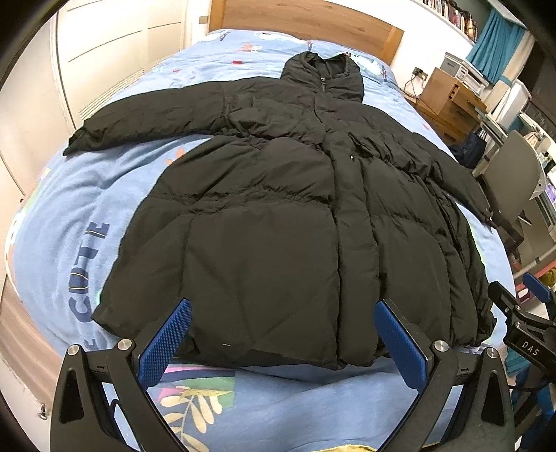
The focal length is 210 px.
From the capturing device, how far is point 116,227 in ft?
0.844

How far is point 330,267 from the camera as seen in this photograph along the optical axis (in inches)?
7.99

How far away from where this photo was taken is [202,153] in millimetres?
284

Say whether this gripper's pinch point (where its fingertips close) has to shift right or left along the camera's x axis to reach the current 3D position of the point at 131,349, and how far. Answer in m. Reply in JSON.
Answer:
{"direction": "left", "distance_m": 0.058}

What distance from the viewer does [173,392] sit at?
163mm

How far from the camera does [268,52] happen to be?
0.842 metres

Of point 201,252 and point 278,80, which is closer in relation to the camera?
point 201,252

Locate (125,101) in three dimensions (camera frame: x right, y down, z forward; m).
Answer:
(-0.361, -0.308, 0.316)

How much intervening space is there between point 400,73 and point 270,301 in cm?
218.4

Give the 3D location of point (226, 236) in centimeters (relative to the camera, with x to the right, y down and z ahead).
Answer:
(-5.6, 0.1, 20.7)

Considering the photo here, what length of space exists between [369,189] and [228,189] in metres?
0.192

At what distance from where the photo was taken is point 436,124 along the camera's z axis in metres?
1.327

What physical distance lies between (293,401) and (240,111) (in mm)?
458

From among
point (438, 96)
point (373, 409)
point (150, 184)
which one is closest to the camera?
point (373, 409)

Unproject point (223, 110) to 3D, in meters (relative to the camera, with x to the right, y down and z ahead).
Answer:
(-0.117, -0.249, 0.362)

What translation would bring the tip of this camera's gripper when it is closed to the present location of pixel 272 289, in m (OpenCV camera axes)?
(-0.009, 0.013, 0.056)

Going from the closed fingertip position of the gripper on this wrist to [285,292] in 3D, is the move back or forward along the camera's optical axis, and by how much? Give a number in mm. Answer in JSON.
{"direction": "forward", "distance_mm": 57}

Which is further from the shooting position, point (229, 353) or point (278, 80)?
point (278, 80)

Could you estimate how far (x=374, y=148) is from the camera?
369 mm

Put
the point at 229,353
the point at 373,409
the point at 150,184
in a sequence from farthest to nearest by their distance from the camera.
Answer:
the point at 150,184
the point at 373,409
the point at 229,353

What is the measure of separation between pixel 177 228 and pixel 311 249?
0.470 ft

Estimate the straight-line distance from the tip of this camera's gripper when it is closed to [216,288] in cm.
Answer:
7.9

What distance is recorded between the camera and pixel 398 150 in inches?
14.48

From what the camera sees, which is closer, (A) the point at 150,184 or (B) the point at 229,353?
(B) the point at 229,353

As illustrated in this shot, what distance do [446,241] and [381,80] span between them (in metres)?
1.307

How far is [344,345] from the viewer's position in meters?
0.180

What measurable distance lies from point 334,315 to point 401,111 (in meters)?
0.966
